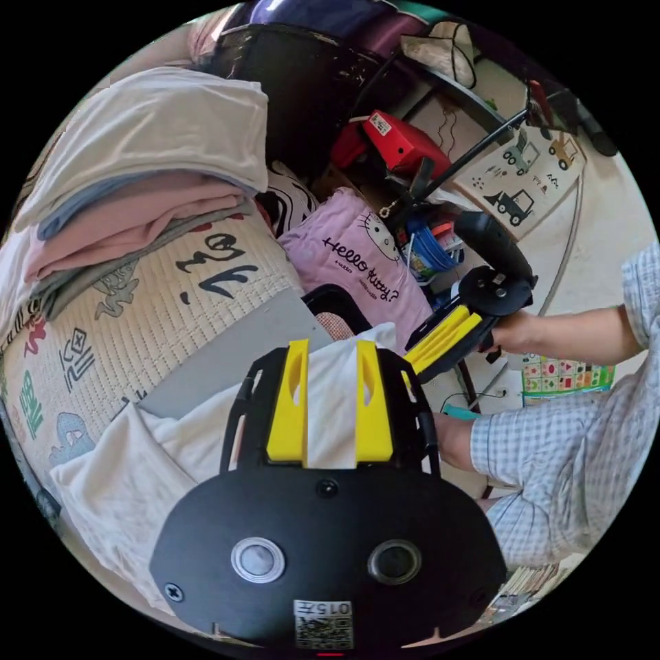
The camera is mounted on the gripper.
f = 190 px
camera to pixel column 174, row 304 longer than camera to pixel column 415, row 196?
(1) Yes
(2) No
2

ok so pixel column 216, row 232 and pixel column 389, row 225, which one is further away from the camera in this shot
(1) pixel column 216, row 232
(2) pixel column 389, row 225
2

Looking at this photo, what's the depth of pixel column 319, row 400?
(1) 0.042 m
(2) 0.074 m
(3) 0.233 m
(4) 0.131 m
3

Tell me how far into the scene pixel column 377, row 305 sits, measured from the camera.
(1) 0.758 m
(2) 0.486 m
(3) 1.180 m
1

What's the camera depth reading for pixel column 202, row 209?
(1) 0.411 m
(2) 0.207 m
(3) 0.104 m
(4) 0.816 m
2

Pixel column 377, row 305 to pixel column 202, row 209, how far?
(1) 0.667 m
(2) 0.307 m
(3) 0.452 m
1

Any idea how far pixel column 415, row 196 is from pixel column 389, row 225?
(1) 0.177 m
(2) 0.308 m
1

